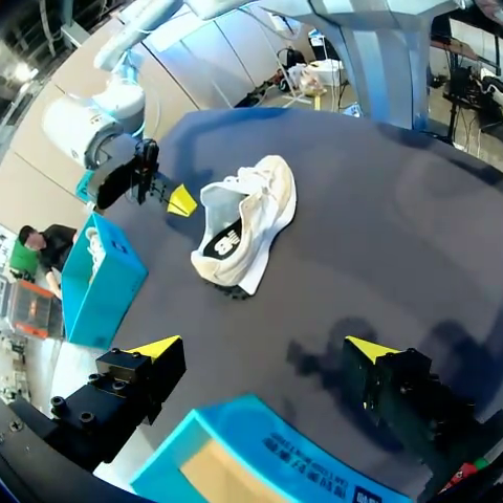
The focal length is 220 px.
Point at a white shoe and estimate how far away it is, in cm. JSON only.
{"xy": [250, 206], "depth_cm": 33.0}
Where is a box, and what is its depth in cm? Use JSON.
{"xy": [94, 304], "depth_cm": 43.6}
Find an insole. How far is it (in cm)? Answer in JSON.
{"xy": [222, 245], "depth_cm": 35.7}
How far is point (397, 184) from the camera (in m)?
0.35
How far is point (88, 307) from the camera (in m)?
0.42
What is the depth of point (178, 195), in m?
0.28
